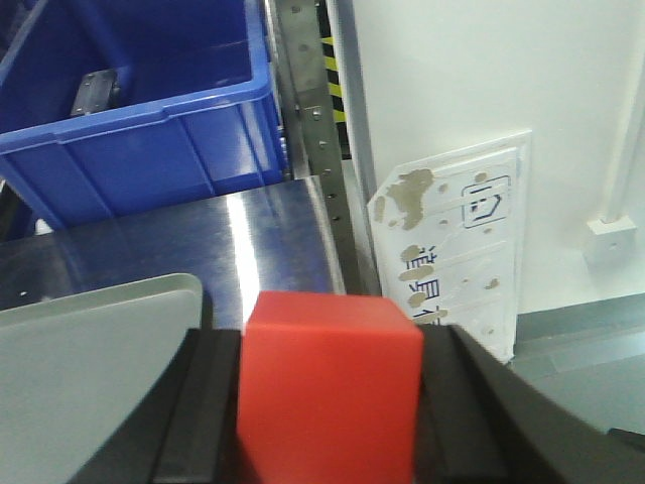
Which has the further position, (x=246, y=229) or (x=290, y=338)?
(x=246, y=229)

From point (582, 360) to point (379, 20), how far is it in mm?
1024

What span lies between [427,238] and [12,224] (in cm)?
70.2

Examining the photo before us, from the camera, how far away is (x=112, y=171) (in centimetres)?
57.9

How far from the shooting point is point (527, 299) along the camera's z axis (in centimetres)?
121.8

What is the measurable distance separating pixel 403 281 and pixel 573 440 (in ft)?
3.243

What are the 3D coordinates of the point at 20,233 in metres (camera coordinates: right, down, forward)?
(-0.417, 0.016, 0.694)

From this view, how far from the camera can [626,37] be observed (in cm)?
79.5

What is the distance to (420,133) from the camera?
0.851m

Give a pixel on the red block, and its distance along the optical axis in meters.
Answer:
(329, 387), 0.092 meters

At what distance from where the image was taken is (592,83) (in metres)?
0.844

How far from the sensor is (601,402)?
1188 millimetres

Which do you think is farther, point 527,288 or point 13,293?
point 527,288

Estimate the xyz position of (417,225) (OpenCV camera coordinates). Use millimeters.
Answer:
(183, 6, 961)

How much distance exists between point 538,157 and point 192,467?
38.33 inches

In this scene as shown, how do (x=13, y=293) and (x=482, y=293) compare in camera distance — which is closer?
(x=13, y=293)

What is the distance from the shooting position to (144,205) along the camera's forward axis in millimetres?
622

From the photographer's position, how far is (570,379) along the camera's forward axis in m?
1.243
